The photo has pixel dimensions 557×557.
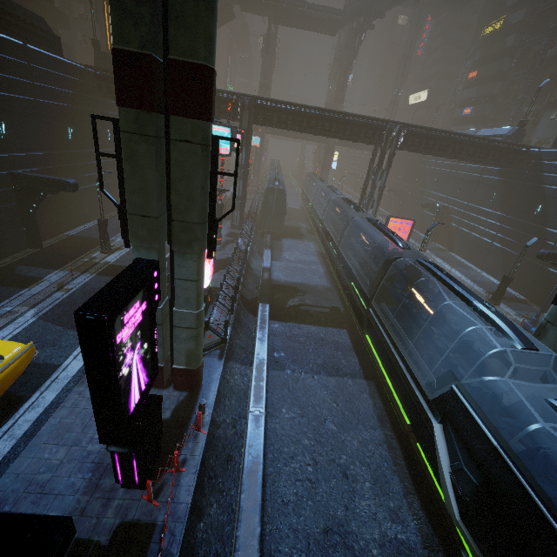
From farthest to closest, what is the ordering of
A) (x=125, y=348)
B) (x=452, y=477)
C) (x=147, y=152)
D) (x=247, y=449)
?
(x=247, y=449), (x=452, y=477), (x=147, y=152), (x=125, y=348)

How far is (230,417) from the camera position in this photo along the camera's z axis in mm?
10781

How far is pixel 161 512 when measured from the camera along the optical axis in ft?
23.6

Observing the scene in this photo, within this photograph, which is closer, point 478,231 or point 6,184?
point 6,184

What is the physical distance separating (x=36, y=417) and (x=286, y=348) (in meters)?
10.5

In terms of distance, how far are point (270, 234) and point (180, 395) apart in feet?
75.3

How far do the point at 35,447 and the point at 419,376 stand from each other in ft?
39.8

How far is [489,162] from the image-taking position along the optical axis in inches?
1064

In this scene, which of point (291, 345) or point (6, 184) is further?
point (6, 184)

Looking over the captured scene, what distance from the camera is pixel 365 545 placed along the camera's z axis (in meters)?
8.10

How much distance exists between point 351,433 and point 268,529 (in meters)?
4.64

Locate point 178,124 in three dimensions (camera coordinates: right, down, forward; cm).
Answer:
(-239, -368, 668)

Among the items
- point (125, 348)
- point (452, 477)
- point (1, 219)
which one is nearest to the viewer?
point (125, 348)

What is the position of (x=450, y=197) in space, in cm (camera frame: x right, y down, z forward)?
(2249, -1053, 3644)

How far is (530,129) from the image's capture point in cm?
4025

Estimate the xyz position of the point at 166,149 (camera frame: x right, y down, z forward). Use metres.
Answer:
(-2.95, -3.41, 7.34)

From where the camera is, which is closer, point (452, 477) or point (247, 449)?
point (452, 477)

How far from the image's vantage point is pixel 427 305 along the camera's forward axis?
33.7 feet

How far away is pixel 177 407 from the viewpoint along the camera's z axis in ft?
32.6

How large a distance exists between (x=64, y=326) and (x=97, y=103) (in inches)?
845

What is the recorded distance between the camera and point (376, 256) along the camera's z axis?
16453mm

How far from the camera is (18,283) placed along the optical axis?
15172mm

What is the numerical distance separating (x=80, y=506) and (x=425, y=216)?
4635 centimetres
